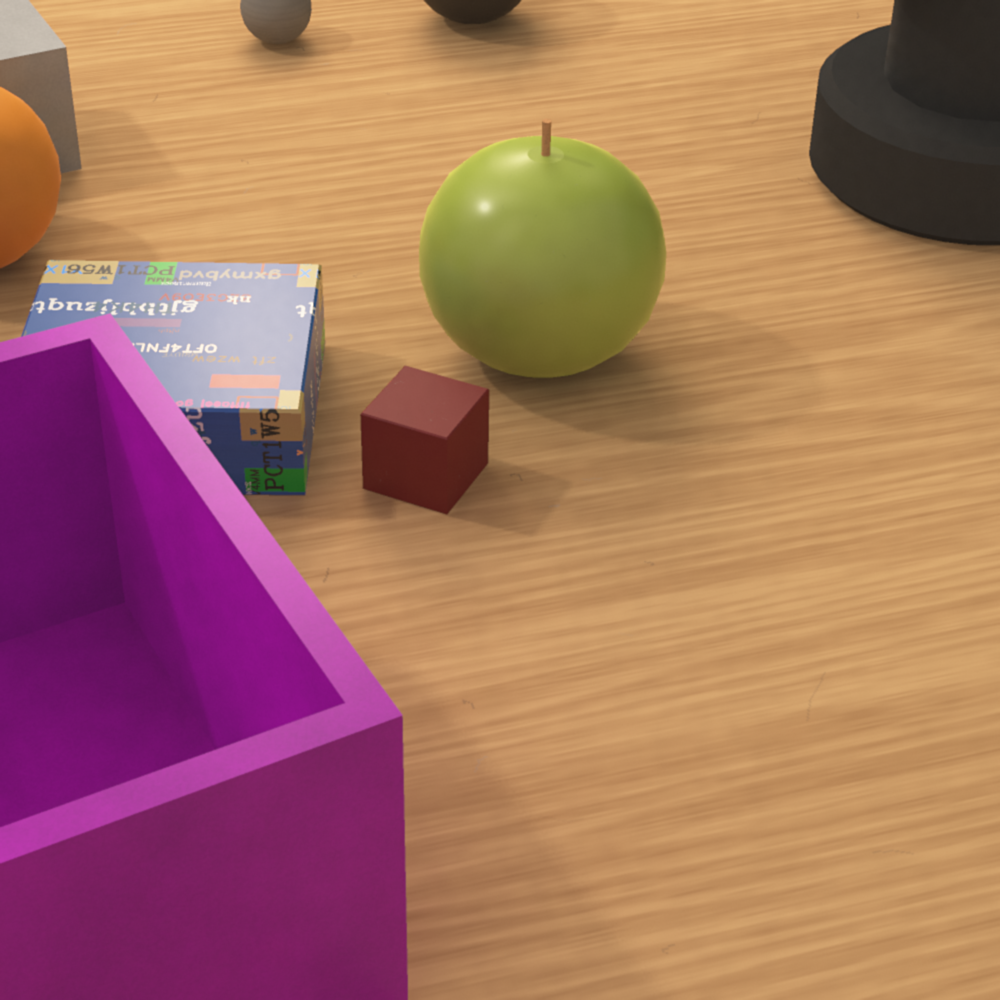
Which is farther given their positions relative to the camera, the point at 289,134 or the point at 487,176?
the point at 289,134

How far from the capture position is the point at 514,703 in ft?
1.527

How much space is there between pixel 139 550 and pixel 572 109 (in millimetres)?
310

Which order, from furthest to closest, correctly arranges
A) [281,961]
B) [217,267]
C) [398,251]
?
[398,251] > [217,267] > [281,961]

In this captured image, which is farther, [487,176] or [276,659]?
[487,176]

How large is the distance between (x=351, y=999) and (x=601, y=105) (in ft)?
1.331

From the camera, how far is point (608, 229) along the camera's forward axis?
0.533 metres

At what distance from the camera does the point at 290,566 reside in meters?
0.378

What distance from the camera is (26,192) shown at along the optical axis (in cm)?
58.5

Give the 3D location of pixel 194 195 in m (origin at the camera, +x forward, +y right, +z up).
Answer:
(0.652, -0.100, 0.100)

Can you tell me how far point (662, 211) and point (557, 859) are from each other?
0.929 feet

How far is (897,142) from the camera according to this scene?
0.621 meters

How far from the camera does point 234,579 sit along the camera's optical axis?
39.1 centimetres

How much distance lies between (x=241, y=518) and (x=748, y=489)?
18.4cm

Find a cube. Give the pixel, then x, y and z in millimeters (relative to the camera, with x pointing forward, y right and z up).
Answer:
(425,439), at (509, -19, 16)

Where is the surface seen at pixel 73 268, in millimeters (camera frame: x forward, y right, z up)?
(561, -121, 66)

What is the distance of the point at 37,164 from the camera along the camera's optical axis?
58.8cm

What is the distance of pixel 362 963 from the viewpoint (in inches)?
15.00
